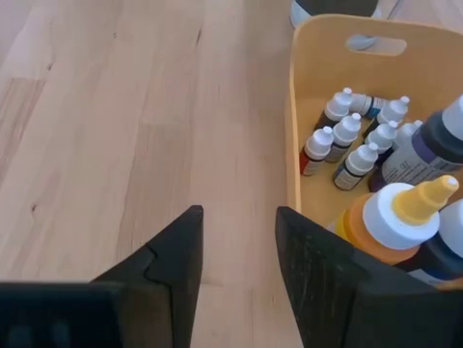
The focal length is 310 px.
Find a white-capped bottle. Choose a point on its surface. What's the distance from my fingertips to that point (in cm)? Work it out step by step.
Where the fingertips would meet: pixel (243, 228), depth ~ 10.9 cm
White-capped bottle: pixel (314, 151), depth ~ 22.1 cm
Forward = object depth - fingertip depth = 22.1 - 10.9 = 11.2 cm
Right of the fingertips ~ 6.2 cm
Down from the fingertips ~ -3.5 cm
Distance = sqrt(forward**2 + right**2 + down**2) = sqrt(11.2**2 + 6.2**2 + (-3.5)**2) = 13.3 cm
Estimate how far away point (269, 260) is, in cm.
21.4
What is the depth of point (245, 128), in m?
0.273
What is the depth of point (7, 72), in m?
0.287
